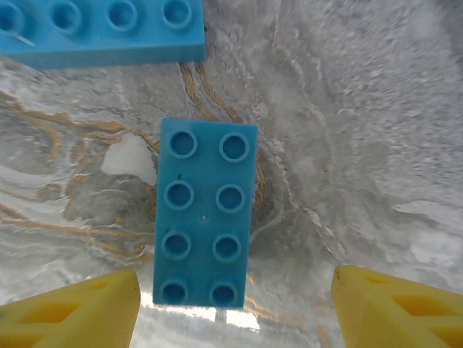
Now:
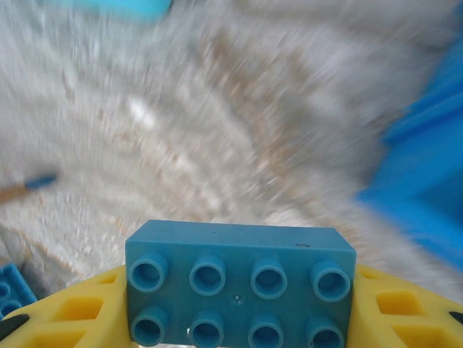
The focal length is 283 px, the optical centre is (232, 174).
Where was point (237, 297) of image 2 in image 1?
moved
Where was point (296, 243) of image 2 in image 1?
moved
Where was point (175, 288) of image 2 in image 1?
moved
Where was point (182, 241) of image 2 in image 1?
moved
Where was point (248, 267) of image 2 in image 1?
moved
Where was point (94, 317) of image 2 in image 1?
on the gripper
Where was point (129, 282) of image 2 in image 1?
on the gripper
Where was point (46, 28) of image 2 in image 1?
out of view
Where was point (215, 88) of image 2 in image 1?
out of view
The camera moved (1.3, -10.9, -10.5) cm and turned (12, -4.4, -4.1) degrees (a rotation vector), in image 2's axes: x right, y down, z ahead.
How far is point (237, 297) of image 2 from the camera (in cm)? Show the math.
Match in image 1: it moved, so can't triangulate
Depth by eye ~ 7.7 cm
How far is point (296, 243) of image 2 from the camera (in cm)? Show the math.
Match in image 1: it moved, so can't triangulate
Depth by eye ~ 7.7 cm
